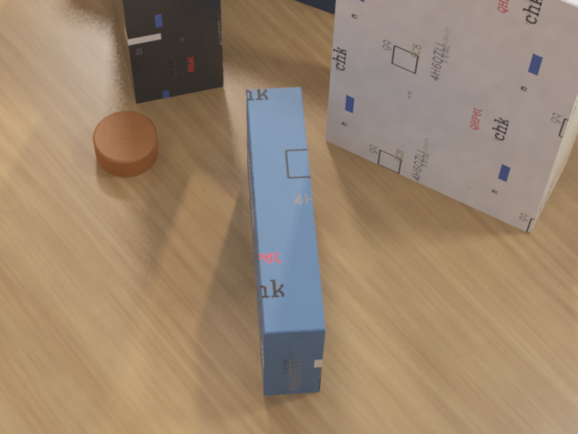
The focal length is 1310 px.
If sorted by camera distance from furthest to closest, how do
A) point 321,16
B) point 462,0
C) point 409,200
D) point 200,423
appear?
point 321,16
point 409,200
point 200,423
point 462,0

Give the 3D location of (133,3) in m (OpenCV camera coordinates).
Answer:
(-0.101, -0.138, 0.850)

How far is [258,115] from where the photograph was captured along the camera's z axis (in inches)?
32.62

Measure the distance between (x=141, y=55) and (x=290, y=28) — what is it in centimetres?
13.5

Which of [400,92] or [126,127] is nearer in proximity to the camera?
[400,92]

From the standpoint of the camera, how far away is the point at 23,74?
95.2cm

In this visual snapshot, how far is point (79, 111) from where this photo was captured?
0.936 metres

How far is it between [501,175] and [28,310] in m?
0.319

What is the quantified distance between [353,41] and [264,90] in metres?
0.066

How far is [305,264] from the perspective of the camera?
2.535 feet

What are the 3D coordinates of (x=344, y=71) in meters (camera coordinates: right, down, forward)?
(0.036, -0.094, 0.851)

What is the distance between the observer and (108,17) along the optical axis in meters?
0.981

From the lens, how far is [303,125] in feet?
2.707

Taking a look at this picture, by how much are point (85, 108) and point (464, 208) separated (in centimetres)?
27.7

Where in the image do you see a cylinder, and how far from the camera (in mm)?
[126,144], 897 mm

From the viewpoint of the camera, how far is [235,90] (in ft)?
3.110

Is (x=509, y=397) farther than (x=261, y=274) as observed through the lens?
Yes

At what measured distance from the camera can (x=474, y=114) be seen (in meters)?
0.818
